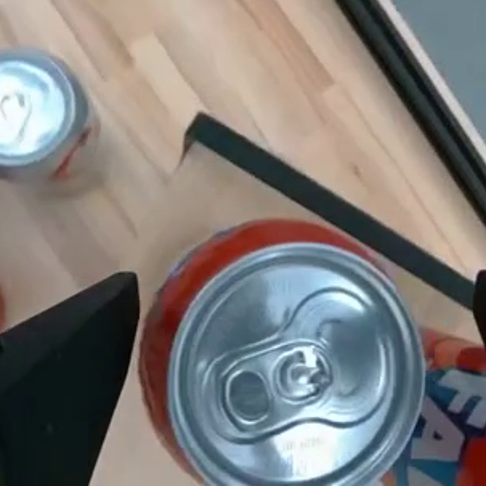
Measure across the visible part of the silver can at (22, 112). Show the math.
Physical size ≈ 6.2 cm
Edges: (22, 48), (22, 182)
Size in pixels = 182 − 48 = 134 px
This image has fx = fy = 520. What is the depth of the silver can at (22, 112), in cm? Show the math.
Depth = focal length × physical size / size in pixels = 520 × 6.2 / 134 = 24.1 cm
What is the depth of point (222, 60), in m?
0.384
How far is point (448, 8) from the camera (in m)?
1.412
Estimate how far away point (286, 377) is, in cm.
10.5
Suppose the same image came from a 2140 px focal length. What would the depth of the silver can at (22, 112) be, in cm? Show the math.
Depth = focal length × physical size / size in pixels = 2140 × 6.2 / 134 = 99.0 cm
